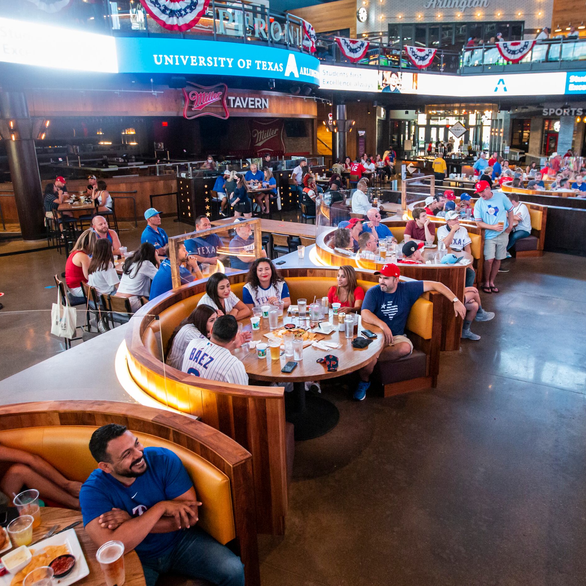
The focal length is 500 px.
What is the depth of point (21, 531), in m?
2.160
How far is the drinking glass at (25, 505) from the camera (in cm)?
229.5
